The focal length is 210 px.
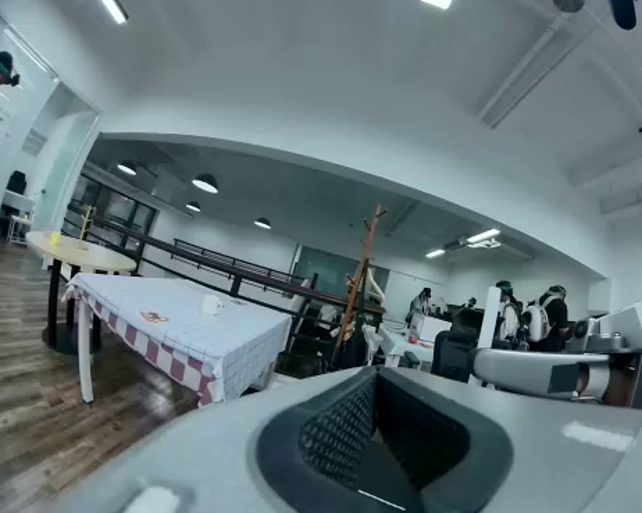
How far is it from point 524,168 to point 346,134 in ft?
7.131

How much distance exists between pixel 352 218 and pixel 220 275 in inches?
200.08

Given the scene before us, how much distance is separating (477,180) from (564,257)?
1.606 m

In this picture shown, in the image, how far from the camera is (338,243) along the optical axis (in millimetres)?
6246

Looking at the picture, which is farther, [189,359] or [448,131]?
[448,131]

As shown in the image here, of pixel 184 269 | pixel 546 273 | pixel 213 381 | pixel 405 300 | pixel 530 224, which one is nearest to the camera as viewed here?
pixel 213 381

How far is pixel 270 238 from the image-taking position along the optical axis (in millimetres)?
6725

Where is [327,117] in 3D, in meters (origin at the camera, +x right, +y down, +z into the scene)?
(0.008, -1.421, 1.976)

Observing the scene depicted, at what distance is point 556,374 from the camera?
77 mm

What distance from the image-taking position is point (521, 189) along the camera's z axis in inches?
65.65

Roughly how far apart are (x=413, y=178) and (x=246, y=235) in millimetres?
5951

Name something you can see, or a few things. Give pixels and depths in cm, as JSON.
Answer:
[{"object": "cup", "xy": [213, 305], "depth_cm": 108.5}]

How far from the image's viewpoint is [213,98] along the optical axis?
7.126 ft

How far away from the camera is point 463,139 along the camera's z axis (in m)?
1.814

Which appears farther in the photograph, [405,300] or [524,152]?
[405,300]

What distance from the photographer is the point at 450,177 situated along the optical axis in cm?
175.7

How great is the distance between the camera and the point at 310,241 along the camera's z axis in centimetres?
636.4

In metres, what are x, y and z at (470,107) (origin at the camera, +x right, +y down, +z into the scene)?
(1.653, -1.841, 1.804)
